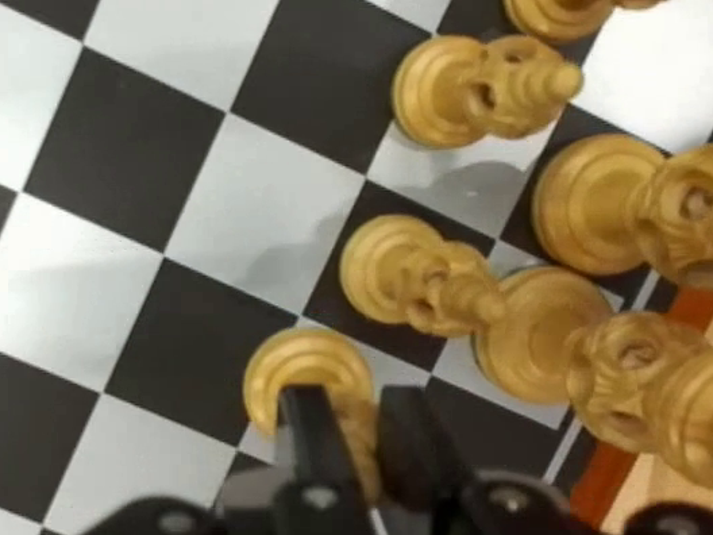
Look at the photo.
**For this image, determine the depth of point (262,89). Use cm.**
Roughly 25.3 centimetres.

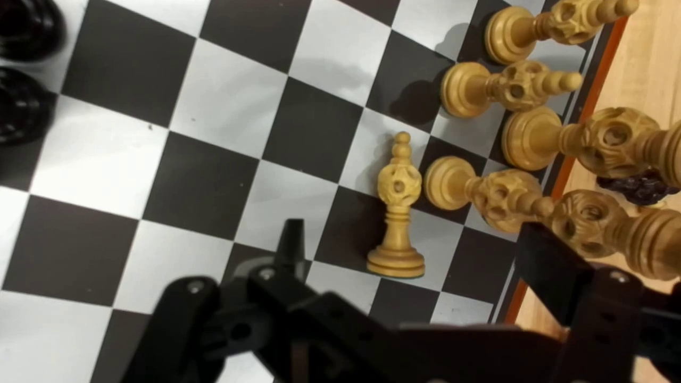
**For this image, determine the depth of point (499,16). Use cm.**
Roughly 19.7 centimetres.

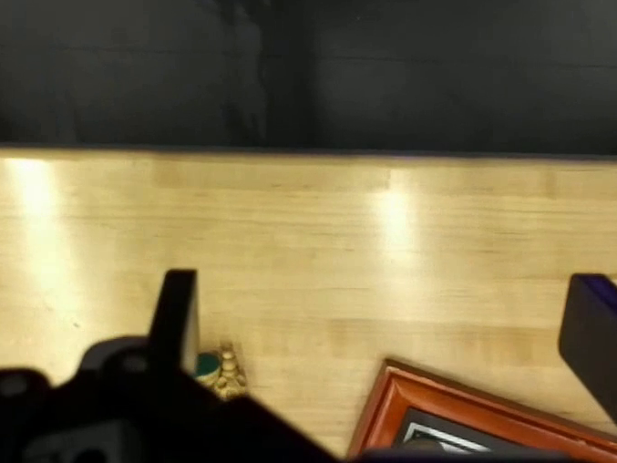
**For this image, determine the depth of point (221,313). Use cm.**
Roughly 41.2 centimetres.

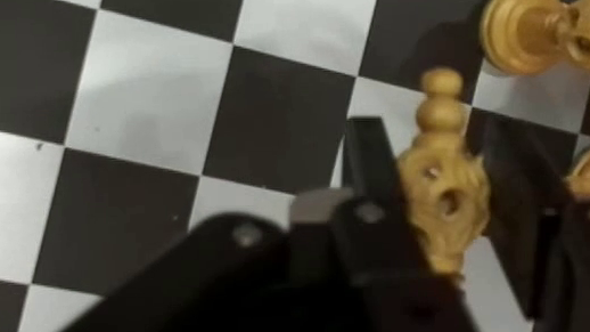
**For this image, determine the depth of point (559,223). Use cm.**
Roughly 13.2 centimetres.

